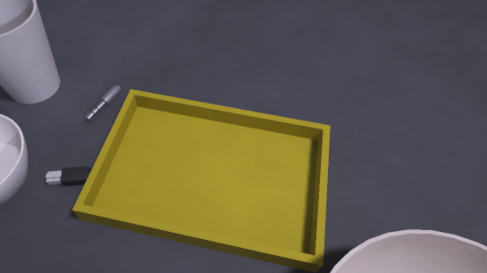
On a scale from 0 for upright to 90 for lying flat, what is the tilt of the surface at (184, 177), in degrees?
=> 90
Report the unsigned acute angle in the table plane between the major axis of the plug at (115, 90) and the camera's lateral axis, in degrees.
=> 63
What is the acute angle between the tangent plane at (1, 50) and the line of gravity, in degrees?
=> 7
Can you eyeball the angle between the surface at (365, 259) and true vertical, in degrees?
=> 22
